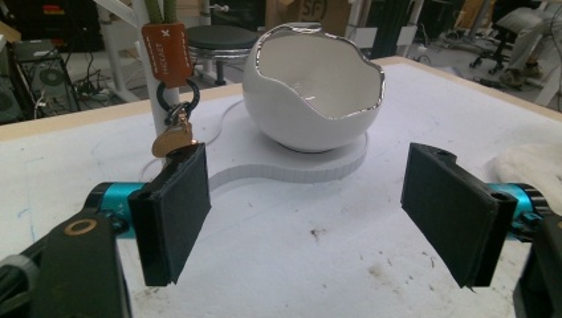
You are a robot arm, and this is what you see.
A ruler laid along the orange tag would read about 0.038 m.
For the orange tag, the width is 0.023 m.
